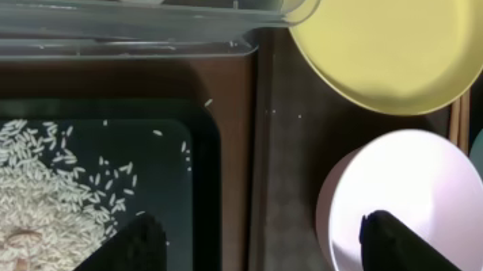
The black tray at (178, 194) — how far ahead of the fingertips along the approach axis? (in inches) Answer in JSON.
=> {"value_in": 5.8}
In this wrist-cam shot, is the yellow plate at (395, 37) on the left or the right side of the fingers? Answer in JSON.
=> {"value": "right"}
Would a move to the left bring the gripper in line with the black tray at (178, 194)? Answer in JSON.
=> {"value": true}
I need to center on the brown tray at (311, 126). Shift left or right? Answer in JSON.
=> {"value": "right"}
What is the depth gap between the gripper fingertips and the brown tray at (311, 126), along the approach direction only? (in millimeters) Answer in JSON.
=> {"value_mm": 195}
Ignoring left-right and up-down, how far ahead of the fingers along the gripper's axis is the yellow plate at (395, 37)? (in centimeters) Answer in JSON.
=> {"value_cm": 24.8}
